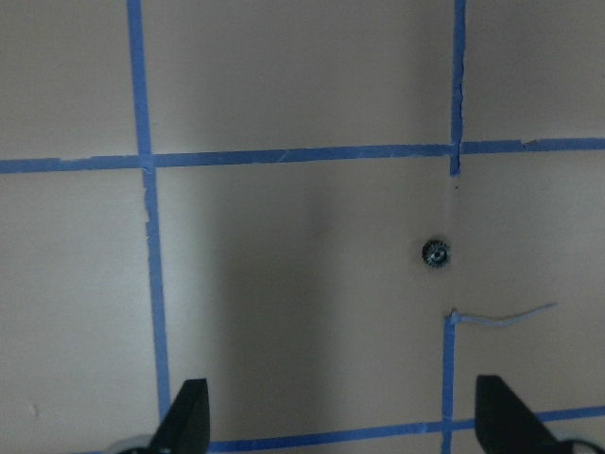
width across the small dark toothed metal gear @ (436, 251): 0.9 inches
